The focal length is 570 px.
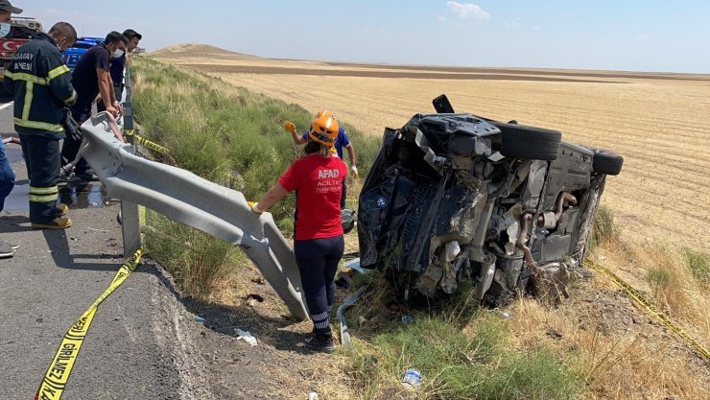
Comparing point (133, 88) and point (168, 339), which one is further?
point (133, 88)

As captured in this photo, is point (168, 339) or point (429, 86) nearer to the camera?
point (168, 339)

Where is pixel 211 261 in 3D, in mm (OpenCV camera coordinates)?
(-1113, 476, 4426)

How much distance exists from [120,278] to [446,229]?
2464 mm

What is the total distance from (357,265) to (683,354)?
318cm

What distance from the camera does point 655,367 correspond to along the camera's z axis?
14.8 feet

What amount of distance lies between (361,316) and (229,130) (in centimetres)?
711

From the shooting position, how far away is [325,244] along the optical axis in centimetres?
417

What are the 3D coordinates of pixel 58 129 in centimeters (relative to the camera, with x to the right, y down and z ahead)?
(-267, -63, 514)

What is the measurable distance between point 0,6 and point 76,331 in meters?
3.32

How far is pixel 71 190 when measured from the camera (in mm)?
6762

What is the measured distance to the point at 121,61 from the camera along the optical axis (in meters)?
8.44

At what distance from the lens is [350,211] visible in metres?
6.98

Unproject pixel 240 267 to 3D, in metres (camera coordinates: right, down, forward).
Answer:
(-1.03, 0.60, 5.11)

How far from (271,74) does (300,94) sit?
3010 cm

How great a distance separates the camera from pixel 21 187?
677 cm

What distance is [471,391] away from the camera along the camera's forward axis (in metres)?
3.81

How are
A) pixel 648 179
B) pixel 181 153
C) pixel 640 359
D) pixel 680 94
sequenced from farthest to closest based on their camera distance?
pixel 680 94
pixel 648 179
pixel 181 153
pixel 640 359

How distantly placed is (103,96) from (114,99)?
1.28ft

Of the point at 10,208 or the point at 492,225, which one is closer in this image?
the point at 492,225

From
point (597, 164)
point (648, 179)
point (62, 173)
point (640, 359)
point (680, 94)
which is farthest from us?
point (680, 94)

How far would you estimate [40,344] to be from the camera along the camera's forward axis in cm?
318

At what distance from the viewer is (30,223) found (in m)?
5.33
